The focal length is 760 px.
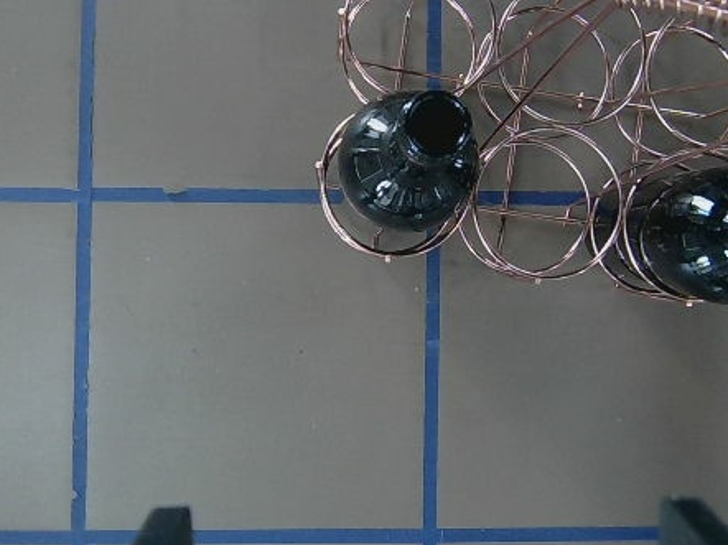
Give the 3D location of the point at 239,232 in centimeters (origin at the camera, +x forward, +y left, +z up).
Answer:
(53.3, 8.7, 2.8)

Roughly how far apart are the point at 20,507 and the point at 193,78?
321mm

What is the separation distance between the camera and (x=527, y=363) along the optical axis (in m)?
0.54

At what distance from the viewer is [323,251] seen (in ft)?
1.75

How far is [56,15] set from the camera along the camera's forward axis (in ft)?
1.71

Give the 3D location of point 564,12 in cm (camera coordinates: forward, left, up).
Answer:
(53.1, -14.2, 18.5)

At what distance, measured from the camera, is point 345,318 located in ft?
1.76

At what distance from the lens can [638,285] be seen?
489mm

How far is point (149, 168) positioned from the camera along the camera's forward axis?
529mm

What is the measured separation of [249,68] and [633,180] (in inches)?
10.61

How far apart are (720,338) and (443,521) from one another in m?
0.24

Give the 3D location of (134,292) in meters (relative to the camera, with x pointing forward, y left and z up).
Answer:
(0.532, 0.160, -0.014)

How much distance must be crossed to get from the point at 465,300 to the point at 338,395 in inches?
4.39

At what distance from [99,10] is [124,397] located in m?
0.27

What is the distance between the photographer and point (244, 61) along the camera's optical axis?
0.53 m

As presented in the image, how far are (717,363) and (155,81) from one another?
1.460 ft

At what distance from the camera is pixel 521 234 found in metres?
0.54

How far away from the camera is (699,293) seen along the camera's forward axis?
39.0 cm
